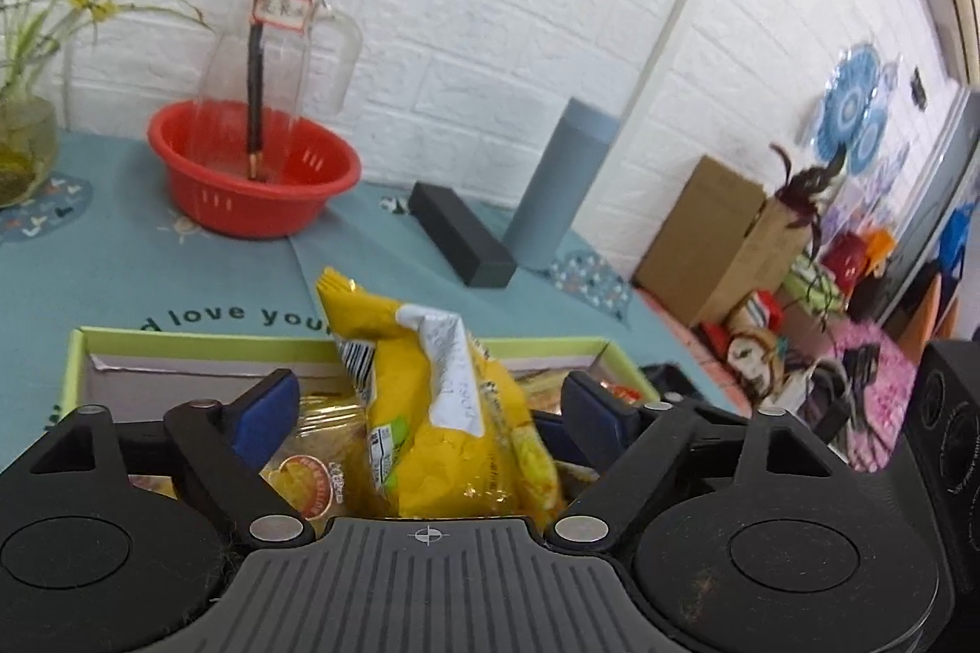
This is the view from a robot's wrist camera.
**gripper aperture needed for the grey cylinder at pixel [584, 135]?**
0.060 metres

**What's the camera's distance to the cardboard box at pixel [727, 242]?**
0.729 metres

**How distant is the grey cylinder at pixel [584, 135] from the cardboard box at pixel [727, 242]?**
0.410 metres

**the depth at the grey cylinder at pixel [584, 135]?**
0.488 metres

